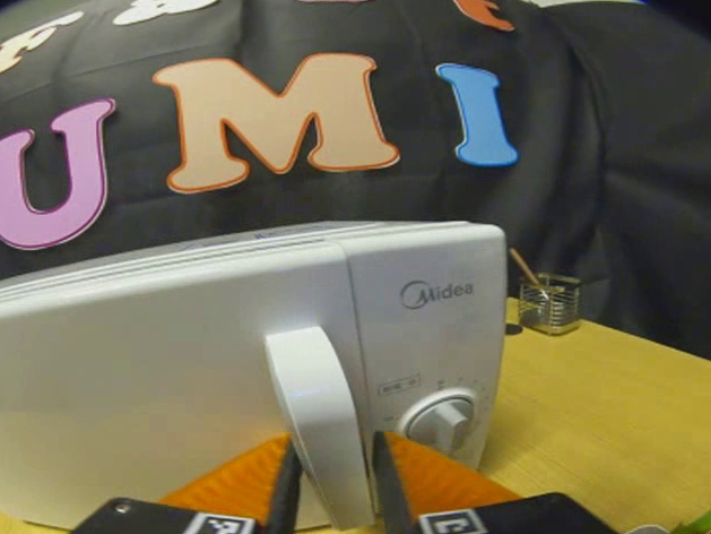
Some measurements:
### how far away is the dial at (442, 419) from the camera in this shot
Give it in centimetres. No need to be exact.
approximately 14 centimetres

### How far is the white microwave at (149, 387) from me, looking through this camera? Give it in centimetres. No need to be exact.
approximately 11 centimetres

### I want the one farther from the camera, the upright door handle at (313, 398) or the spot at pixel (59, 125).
the spot at pixel (59, 125)

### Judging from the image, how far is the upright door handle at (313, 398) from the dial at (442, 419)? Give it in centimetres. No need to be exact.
approximately 7 centimetres

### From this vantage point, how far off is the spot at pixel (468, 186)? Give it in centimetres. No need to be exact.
approximately 58 centimetres

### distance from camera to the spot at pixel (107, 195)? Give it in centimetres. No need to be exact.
approximately 42 centimetres

